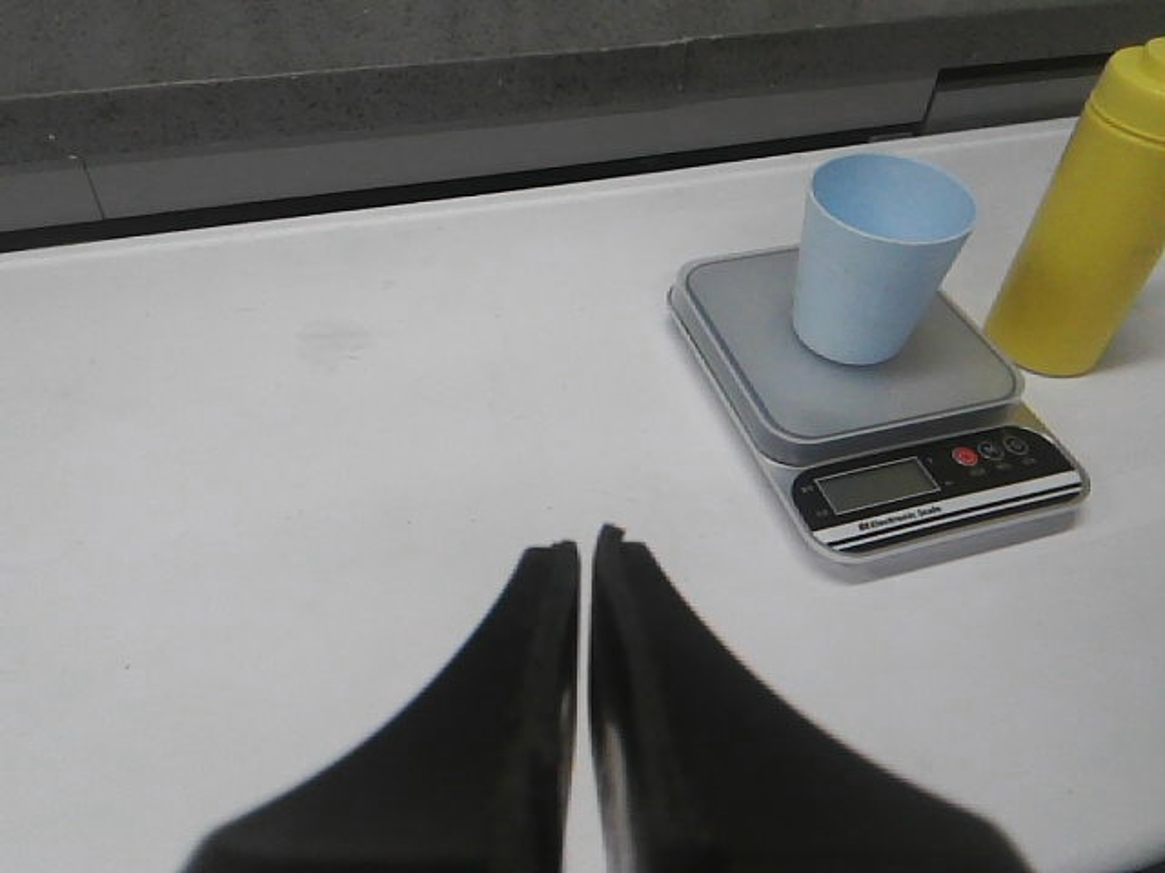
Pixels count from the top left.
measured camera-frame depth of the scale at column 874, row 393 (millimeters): 436
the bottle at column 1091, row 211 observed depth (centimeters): 46
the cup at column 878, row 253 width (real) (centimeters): 7
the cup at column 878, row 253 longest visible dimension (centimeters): 10
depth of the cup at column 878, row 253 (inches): 15
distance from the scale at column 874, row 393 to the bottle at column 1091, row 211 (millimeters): 152
